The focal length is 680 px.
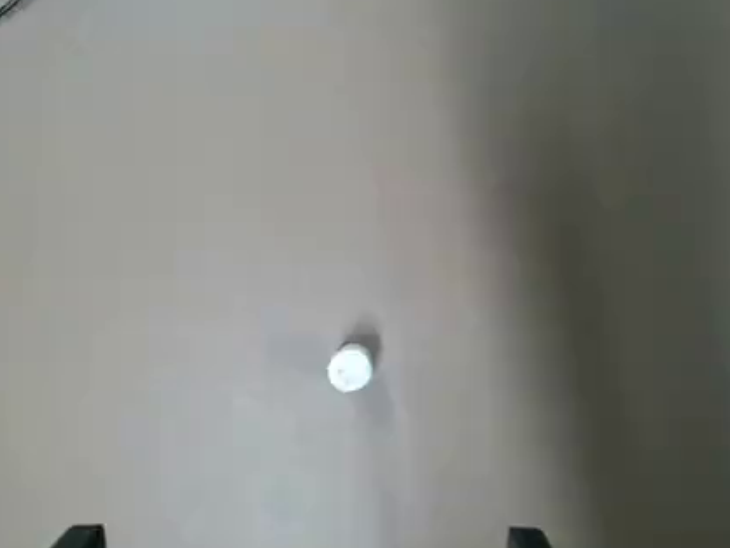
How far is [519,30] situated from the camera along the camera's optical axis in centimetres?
57.7

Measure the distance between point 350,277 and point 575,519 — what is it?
0.947 feet

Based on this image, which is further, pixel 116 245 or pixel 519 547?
pixel 116 245

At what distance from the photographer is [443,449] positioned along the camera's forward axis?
59.0cm

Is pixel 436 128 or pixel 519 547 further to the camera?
pixel 436 128

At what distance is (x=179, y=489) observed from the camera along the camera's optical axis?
60.4 centimetres

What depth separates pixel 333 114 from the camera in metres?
0.59

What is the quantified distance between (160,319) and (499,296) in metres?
0.30

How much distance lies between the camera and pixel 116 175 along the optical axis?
598mm

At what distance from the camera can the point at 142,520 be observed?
23.89 inches

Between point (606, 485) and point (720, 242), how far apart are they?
22.7 cm

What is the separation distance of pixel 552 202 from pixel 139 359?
38.6 cm

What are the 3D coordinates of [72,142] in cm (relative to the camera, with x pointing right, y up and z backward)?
(-25.8, 11.6, -60.0)

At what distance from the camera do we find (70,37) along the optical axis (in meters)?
0.60

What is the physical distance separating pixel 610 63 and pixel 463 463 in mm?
358

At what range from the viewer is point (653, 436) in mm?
580

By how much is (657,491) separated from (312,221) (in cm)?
37.9

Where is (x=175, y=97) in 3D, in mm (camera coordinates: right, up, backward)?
(-164, 153, -594)

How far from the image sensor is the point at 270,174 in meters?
0.59

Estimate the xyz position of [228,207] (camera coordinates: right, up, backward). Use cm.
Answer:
(-11.9, 5.7, -59.4)

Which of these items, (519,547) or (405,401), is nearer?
(519,547)
